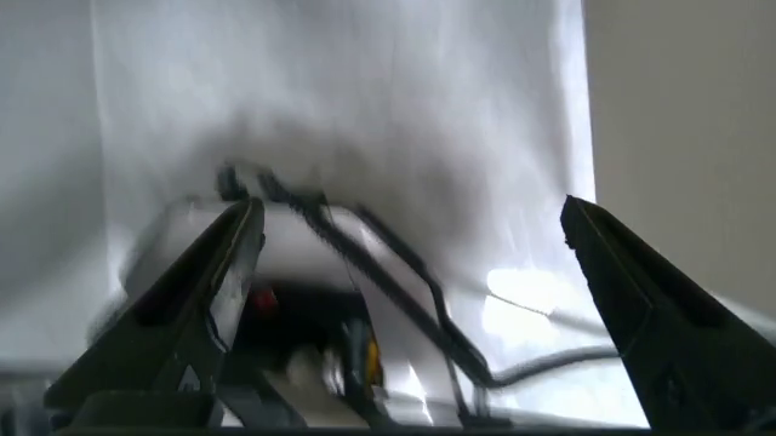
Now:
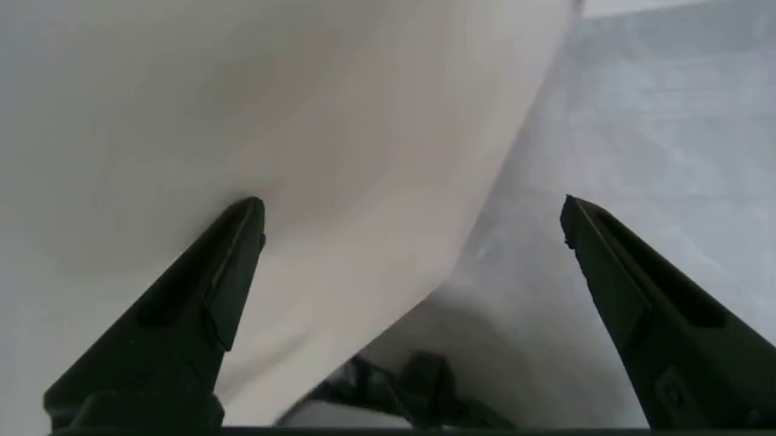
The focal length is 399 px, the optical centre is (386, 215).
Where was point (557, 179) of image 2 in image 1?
[531, 119]
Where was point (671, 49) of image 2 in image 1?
out of view
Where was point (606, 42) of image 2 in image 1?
out of view
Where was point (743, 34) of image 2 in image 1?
out of view
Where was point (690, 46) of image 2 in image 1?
out of view
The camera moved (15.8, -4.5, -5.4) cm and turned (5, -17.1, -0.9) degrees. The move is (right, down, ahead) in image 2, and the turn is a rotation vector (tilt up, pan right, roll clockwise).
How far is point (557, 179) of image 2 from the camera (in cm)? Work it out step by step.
Match in image 1: (531, 119)
Lens distortion: small
With the camera's turn undone = (531, 119) rotated by (-5, 17.1, 0.9) degrees = (684, 146)
Parallax in x = 684 - 557 = 127 px
Pixels from centre = 684 - 386 = 298 px
Depth = (focal length · move right - pixels from centre · move ahead) / parallax = (399 · 15.8 - 298 · (-5.4)) / 127 = (6304.2 - (-1609.2)) / 127 = 7913.4 / 127 = 62.3 cm
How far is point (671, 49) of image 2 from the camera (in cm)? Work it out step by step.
Match in image 1: out of view, so can't triangulate
Depth by eye ≈ 53.8 cm
